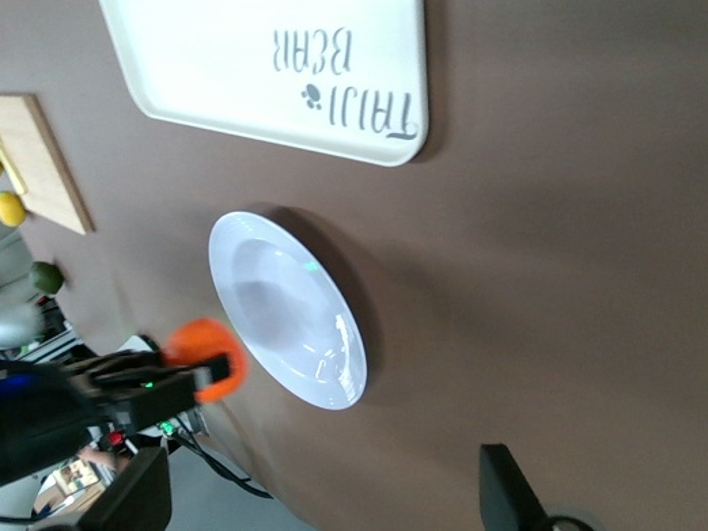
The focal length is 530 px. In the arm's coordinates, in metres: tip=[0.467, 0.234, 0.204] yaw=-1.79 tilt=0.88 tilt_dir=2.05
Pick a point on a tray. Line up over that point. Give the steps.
Tray: pixel (264, 29)
Going straight down, the gripper lands at: (590, 207)
Gap right in the image ≈ -0.259 m
Gap up in the image ≈ 0.055 m
Image right, in the arm's axes = (cos(yaw), sin(yaw)) = (cos(-1.79), sin(-1.79)) = (-0.217, -0.976)
Image up, in the arm's axes = (-sin(yaw), cos(yaw)) = (0.976, -0.217)
Move = gap right × image right + gap up × image up = -0.259 × (-0.217, -0.976) + 0.055 × (0.976, -0.217) = (0.110, 0.241) m
Target = tip + move = (0.467, 0.234) + (0.110, 0.241) = (0.577, 0.475) m
Length of the move = √(0.110² + 0.241²) = 0.265 m
Lined up before the move (within 0.02 m)? 0.265 ≥ 0.02, so no
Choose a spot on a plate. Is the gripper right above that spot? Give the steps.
Plate: pixel (287, 308)
Going straight down, the gripper lands at: (590, 207)
Gap right in the image ≈ -0.262 m
Gap up in the image ≈ -0.217 m
Image right, in the arm's axes = (cos(yaw), sin(yaw)) = (cos(-1.79), sin(-1.79)) = (-0.217, -0.976)
Image up, in the arm's axes = (-sin(yaw), cos(yaw)) = (0.976, -0.217)
Move = gap right × image right + gap up × image up = -0.262 × (-0.217, -0.976) + (-0.217) × (0.976, -0.217) = (-0.155, 0.303) m
Target = tip + move = (0.467, 0.234) + (-0.155, 0.303) = (0.312, 0.537) m
Length of the move = √((-0.155)² + 0.303²) = 0.340 m
Lined up (within 0.02 m)? 0.340 ≥ 0.02, so no
